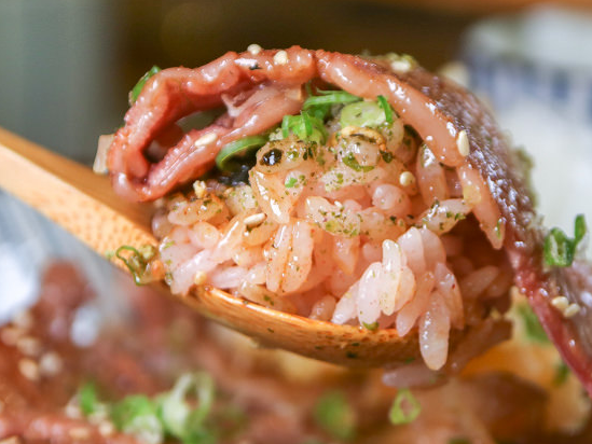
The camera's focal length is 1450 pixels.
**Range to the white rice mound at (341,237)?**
around 202mm

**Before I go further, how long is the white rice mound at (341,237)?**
around 49mm

